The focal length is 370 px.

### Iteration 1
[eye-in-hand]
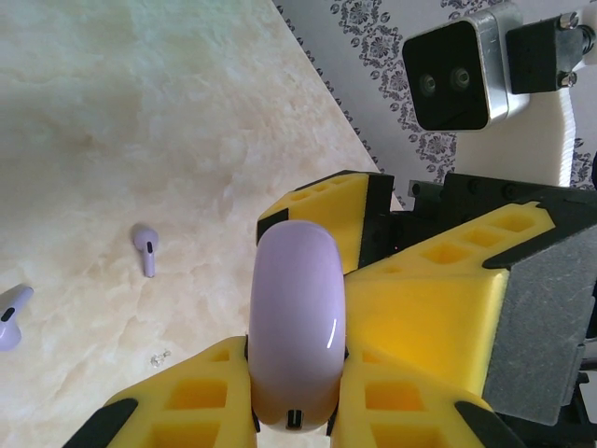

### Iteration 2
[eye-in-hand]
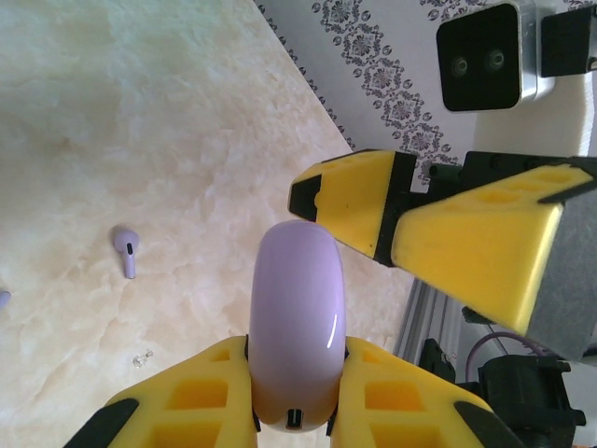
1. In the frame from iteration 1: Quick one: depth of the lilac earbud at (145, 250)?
About 9.5 inches.
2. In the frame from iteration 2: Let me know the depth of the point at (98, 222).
Roughly 9.7 inches from the viewpoint.
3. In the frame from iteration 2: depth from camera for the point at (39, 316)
Depth: 8.0 inches.
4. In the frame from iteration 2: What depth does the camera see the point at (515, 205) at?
Somewhere near 3.8 inches.
